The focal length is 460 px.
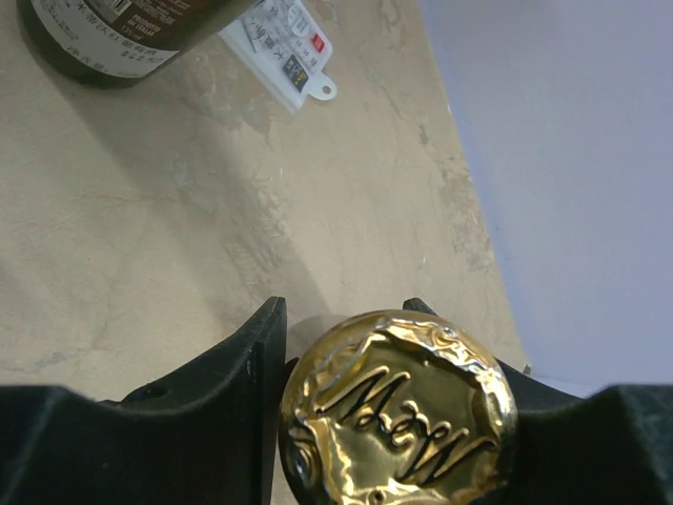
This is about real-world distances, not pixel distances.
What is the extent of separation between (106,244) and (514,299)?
542 mm

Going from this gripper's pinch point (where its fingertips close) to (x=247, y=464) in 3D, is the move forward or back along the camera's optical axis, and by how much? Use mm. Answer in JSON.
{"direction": "back", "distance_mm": 67}

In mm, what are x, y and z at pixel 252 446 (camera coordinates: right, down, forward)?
(-16, 37, 86)

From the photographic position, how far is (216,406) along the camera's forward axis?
0.219 feet

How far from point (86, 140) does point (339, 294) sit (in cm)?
22.5

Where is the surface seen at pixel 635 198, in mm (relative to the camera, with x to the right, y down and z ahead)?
(316, -57, 469)

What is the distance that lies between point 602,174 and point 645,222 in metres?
0.070

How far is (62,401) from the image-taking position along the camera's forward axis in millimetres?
36

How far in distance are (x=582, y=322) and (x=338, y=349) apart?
612 mm

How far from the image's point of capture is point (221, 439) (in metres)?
0.066

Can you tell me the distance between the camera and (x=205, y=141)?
1.040 feet

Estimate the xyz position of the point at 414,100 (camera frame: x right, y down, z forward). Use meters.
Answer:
(0.084, -0.163, 0.490)

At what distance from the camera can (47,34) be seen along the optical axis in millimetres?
221

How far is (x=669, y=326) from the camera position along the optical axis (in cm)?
52.3

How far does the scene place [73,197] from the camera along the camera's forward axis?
0.260m

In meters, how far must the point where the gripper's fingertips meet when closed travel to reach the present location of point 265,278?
0.209

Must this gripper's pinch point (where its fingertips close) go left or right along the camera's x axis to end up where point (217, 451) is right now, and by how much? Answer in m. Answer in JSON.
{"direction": "left", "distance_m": 0.020}

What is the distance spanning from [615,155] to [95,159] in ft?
1.541

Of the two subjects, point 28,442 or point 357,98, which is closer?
point 28,442

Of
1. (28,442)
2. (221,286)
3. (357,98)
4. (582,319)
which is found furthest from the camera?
(582,319)

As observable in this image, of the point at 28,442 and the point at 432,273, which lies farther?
the point at 432,273

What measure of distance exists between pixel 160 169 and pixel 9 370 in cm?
13.9

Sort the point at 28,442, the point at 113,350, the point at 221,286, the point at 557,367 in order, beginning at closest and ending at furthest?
1. the point at 28,442
2. the point at 113,350
3. the point at 221,286
4. the point at 557,367

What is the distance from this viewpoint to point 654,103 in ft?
1.356

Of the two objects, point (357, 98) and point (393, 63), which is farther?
point (393, 63)

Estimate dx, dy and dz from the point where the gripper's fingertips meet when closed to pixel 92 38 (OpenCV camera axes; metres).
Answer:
(-0.113, -0.113, 0.058)

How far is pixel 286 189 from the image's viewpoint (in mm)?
365
